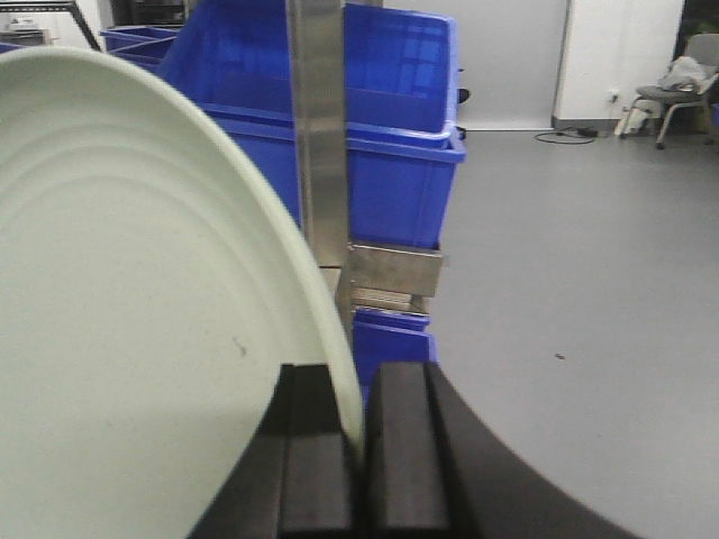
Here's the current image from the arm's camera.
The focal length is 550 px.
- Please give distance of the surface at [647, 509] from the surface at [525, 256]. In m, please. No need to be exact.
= 1.3
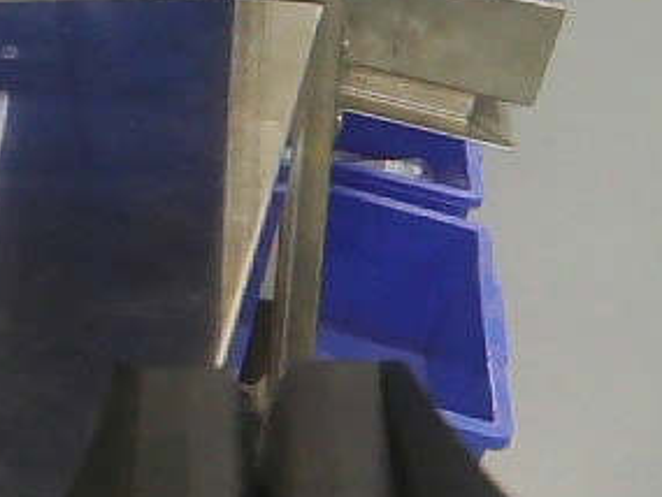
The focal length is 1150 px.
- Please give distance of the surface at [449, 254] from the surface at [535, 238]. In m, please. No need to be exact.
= 0.8
